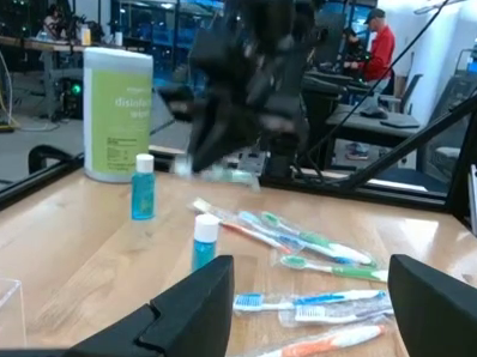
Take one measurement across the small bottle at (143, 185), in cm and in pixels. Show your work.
Real span ≈ 9.4 cm
Opposite edges: (143, 153), (143, 219)
Span in the image = 219 − 153 = 66 px
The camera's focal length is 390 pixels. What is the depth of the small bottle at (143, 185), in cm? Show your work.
Depth = focal length × real span / span in the image = 390 × 9.4 / 66 = 55.5 cm
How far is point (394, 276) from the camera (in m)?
0.102
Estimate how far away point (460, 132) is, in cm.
74.2
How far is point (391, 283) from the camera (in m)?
0.105
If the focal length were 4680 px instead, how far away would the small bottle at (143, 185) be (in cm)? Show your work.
Depth = focal length × real span / span in the image = 4680 × 9.4 / 66 = 666.5 cm
